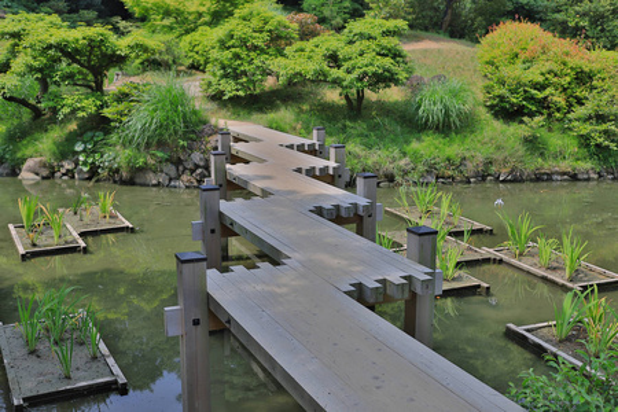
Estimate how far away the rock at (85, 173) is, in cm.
1224.2
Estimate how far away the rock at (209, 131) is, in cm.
1221.9
